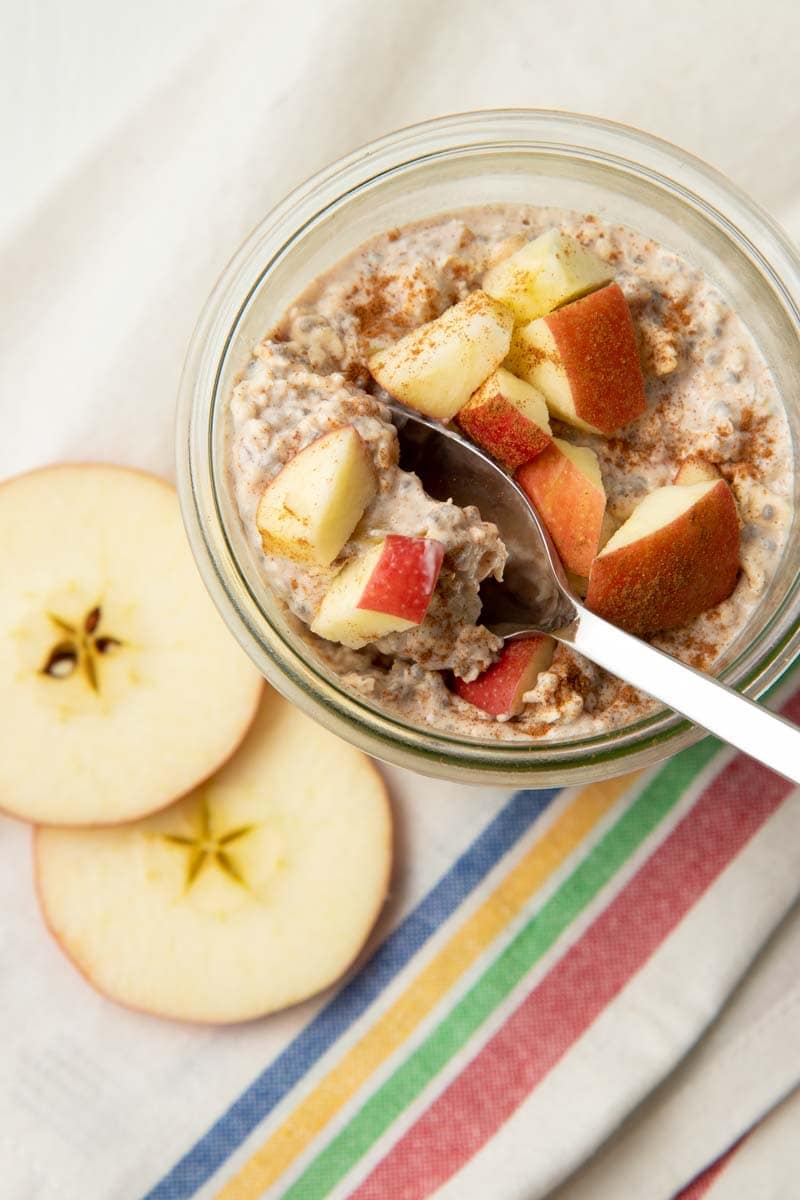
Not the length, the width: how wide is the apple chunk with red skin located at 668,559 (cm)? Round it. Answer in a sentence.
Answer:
The apple chunk with red skin located at 668,559 is approximately 2 cm in width.
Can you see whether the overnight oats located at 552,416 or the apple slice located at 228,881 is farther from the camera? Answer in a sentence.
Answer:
Out of the overnight oats located at 552,416 and the apple slice located at 228,881, the one further from the camera is the apple slice.
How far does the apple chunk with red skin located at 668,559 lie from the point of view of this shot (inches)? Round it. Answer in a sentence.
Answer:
Seen from the camera, the apple chunk with red skin located at 668,559 lies at a depth of 10 in.
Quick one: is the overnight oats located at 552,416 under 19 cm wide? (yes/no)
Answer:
Yes
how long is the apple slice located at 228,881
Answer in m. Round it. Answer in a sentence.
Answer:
Physically, the apple slice located at 228,881 is about 0.07 m in length.
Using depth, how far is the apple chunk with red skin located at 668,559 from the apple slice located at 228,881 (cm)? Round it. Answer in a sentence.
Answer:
Taking depth into account, the apple chunk with red skin located at 668,559 and the apple slice located at 228,881 are 12 cm apart.
